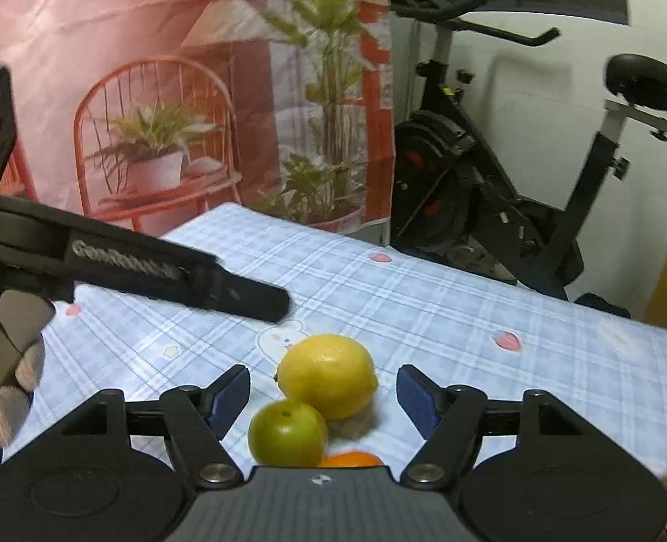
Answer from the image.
deeper of the lemon @ (326, 377) and the small orange @ (352, 460) = lemon
pixel (308, 71) z distance from camera (centimeters) = 84.2
lens-to-pixel (211, 456) distance (centimeters) = 5.9
the small orange @ (352, 460) ↔ the green fruit @ (287, 434) distance (centimeters) = 3.7
distance from camera to the green fruit @ (287, 434) (centimeters) = 16.9
